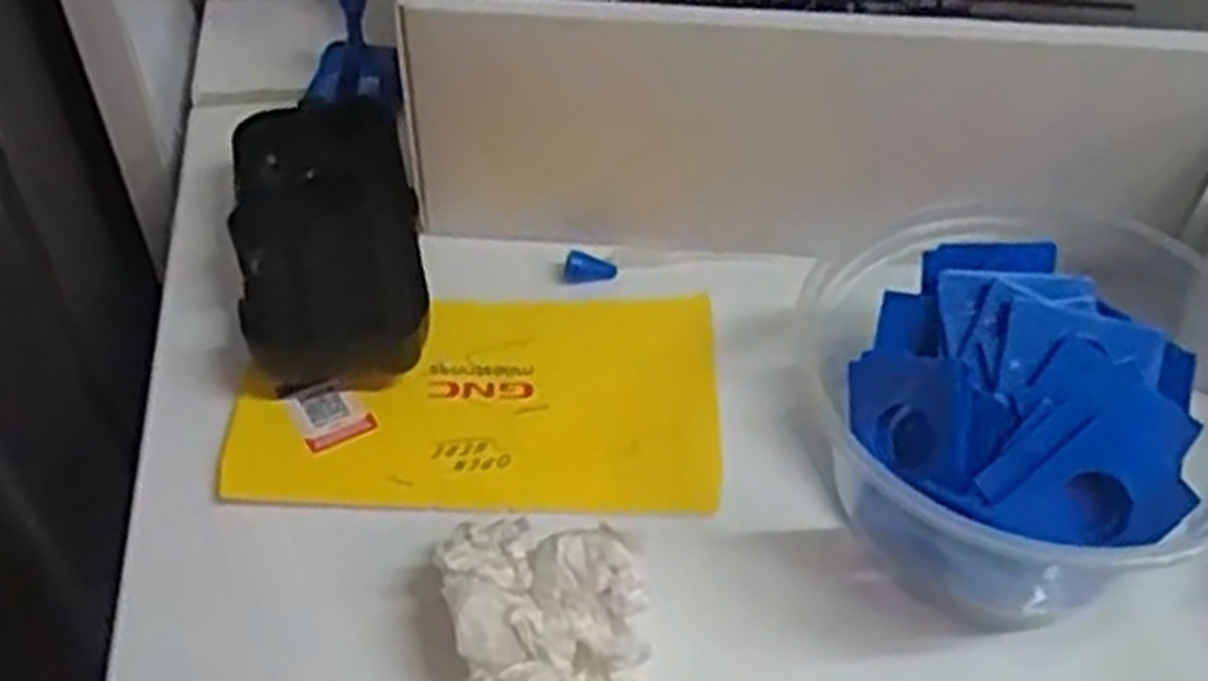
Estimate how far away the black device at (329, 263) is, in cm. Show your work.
Edge pixels: (314, 101), (346, 386)
Actual size ≈ 8.8 cm
Apparent size = √((346 − 314)² + (386 − 101)²) = 287 px
Focal length ≈ 1220 px
Depth = focal length × actual size / apparent size = 1220 × 8.8 / 287 = 37.4 cm
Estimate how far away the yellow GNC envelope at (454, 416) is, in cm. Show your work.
Edge pixels: (232, 407), (717, 403)
Actual size ≈ 14.0 cm
Apparent size = √((717 − 232)² + (407 − 403)²) = 485 px
Depth = focal length × actual size / apparent size = 1220 × 14.0 / 485 = 35.2 cm
